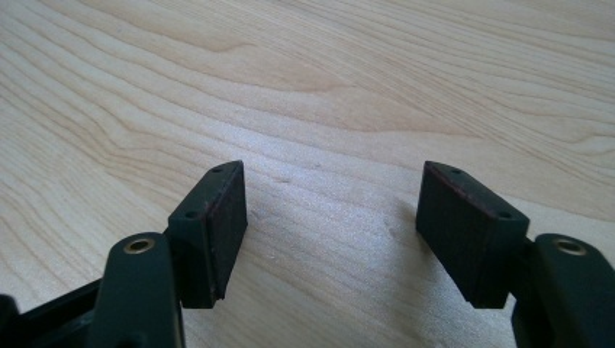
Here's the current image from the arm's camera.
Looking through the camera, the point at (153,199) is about 4.5 inches away.
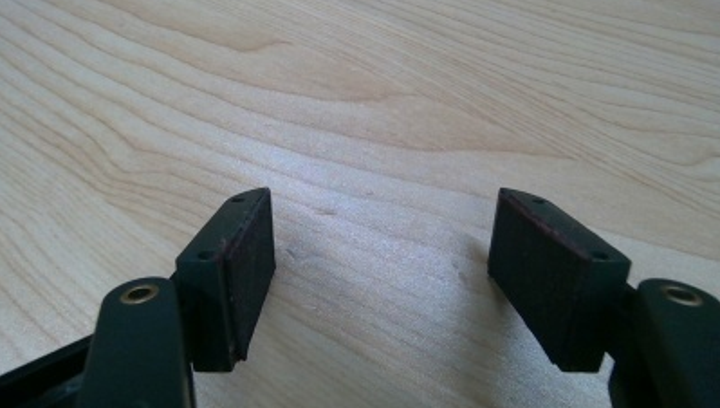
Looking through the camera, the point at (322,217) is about 4.6 inches away.
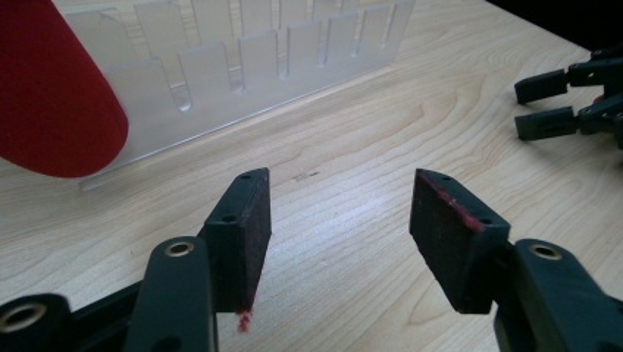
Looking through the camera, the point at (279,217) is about 9.4 inches away.
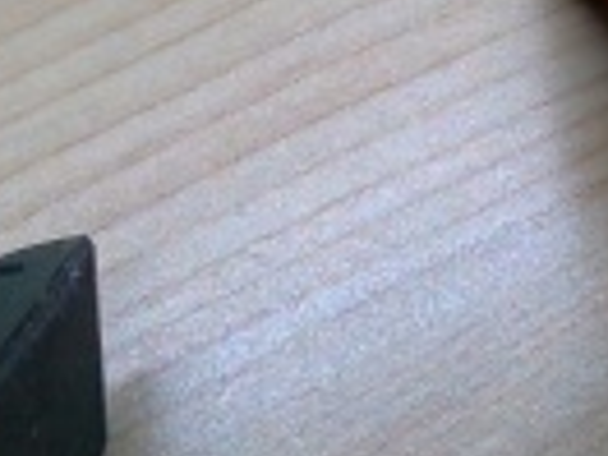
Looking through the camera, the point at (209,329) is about 5.9 inches away.
